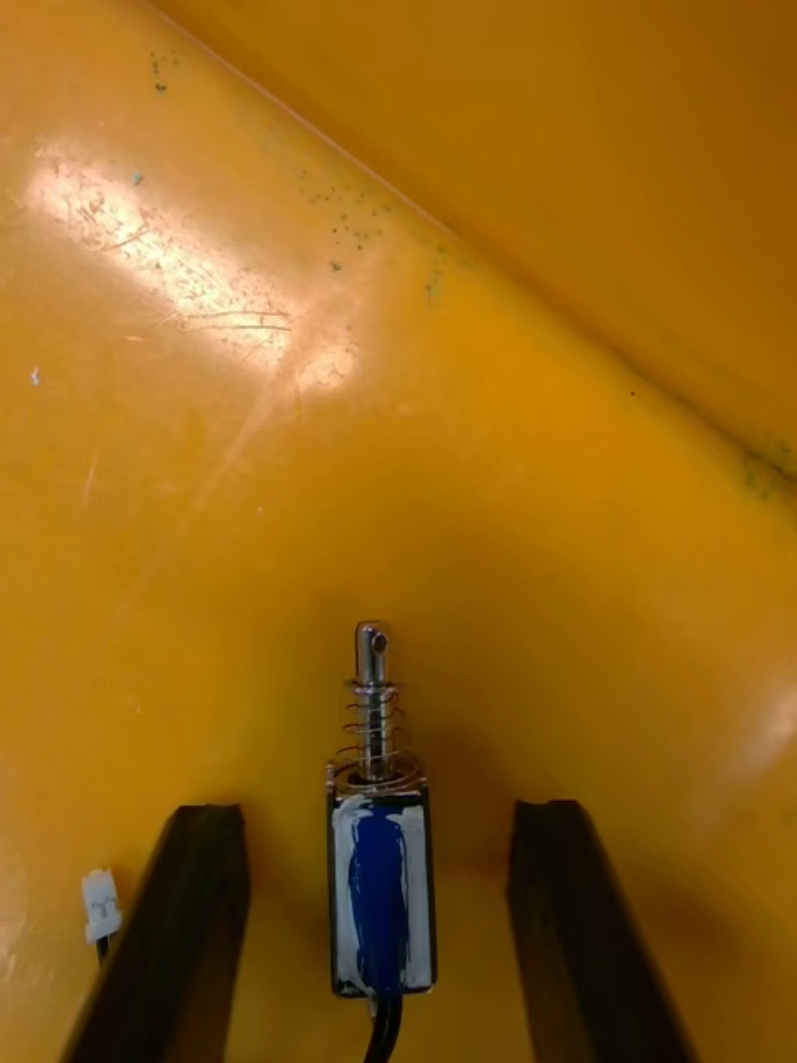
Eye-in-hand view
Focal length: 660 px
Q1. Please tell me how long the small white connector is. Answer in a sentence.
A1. It measures roughly 1 centimetre.

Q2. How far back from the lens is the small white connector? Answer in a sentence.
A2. That's 10 centimetres.

